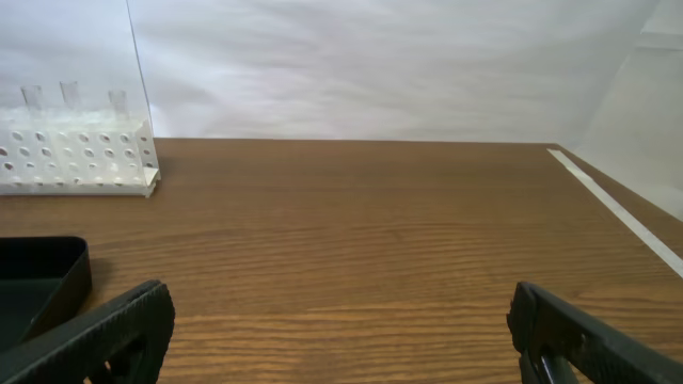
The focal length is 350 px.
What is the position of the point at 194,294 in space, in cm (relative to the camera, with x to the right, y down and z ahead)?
(-13.2, 8.9, 31.2)

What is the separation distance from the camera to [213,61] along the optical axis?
0.54 m

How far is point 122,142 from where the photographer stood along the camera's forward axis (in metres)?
0.40

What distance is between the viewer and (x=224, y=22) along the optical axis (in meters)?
0.52

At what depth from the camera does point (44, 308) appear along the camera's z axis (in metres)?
0.23

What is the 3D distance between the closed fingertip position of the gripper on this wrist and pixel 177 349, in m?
0.23

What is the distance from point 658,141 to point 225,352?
37.17 inches

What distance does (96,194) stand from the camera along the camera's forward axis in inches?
16.95

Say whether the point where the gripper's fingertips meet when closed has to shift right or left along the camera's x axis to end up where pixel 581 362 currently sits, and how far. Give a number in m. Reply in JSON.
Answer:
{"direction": "right", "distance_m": 0.046}

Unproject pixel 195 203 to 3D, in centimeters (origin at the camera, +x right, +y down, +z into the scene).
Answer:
(-18.3, 0.9, 43.5)

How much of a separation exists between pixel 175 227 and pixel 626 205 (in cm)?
63.0

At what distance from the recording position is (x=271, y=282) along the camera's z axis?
13.13 inches

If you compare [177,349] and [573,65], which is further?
[573,65]

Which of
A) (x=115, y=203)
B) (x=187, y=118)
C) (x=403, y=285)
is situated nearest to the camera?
(x=403, y=285)

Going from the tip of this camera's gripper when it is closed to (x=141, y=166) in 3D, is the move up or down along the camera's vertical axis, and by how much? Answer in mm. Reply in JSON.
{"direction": "up", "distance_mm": 63}

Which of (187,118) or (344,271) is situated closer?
(344,271)

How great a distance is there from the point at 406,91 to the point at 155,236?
45.3 cm

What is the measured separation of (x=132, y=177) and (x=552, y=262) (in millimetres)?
503

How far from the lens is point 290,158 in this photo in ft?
1.85

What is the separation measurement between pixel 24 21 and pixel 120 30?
11.9 cm

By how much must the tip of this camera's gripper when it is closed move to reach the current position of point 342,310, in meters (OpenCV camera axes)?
(0.000, 0.074, 0.214)

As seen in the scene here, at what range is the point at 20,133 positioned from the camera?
0.38 metres

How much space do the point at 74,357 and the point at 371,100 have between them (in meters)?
0.59

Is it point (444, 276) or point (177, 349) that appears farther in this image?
point (444, 276)

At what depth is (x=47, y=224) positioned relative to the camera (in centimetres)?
37.9

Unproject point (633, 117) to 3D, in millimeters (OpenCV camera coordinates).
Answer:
(594, -159, 704)

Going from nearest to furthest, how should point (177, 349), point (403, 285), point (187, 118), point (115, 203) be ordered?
1. point (177, 349)
2. point (403, 285)
3. point (115, 203)
4. point (187, 118)
